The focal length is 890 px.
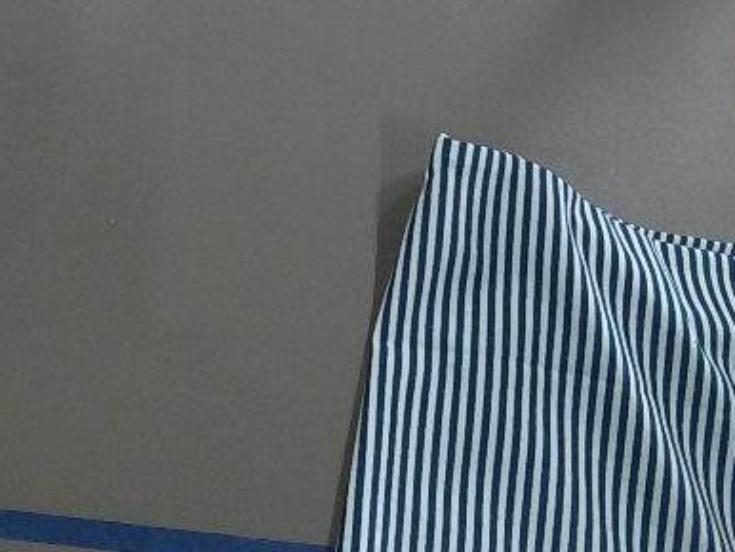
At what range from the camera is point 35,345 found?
333 millimetres

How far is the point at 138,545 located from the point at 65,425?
0.051 meters

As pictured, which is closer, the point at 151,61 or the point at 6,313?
the point at 6,313

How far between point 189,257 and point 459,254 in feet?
0.368

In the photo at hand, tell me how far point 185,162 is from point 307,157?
0.051 meters

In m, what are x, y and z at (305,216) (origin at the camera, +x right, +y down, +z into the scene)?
(-0.026, -0.025, 0.368)

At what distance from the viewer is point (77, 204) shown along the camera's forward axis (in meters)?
0.350

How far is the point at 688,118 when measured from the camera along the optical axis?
0.420 m

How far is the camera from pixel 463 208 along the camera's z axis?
1.240 feet

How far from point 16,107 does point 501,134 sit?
8.23 inches

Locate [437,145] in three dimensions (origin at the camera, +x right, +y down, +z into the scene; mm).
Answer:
(30, -57, 382)

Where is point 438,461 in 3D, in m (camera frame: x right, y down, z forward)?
(0.028, 0.072, 0.353)

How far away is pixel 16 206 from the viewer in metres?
0.345

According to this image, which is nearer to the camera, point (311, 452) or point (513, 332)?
point (311, 452)

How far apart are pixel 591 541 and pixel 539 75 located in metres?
0.204

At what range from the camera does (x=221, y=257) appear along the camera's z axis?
35.6 cm

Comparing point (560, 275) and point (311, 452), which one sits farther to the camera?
point (560, 275)

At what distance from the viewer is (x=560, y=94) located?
1.343 ft

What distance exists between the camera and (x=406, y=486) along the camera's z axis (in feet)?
1.143

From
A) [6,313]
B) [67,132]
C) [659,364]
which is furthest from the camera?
[659,364]

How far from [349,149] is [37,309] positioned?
14.4 cm

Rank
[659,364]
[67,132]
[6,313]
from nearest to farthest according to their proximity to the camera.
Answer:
[6,313] → [67,132] → [659,364]

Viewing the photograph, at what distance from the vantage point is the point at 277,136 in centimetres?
37.5
